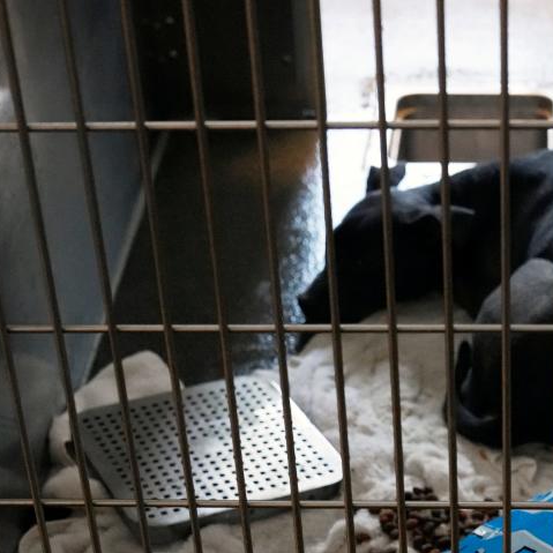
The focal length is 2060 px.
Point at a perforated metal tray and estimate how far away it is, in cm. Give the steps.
Location: (208, 451)
Edge pixels: (88, 454), (335, 449)
Apparent size = sqrt((335 - 88)^2 + (454 - 449)^2) = 247 px
Actual size ≈ 24.5 cm
Distance = focal length * actual size / apparent size = 2060 * 24.5 / 247 = 204.3 cm
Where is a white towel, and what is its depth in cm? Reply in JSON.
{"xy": [266, 532], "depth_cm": 198.1}
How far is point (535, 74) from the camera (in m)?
2.884
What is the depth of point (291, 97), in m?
2.736
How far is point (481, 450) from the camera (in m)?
2.090
